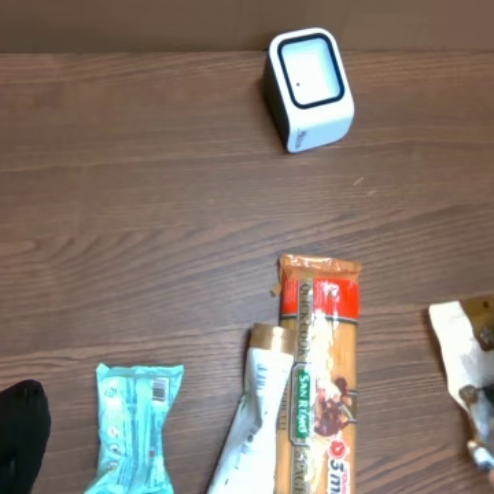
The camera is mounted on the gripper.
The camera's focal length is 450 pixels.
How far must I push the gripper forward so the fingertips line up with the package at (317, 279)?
367 mm
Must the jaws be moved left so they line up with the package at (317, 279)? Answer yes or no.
No
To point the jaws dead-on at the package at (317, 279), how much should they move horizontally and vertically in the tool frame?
Right by 48 mm / down by 181 mm
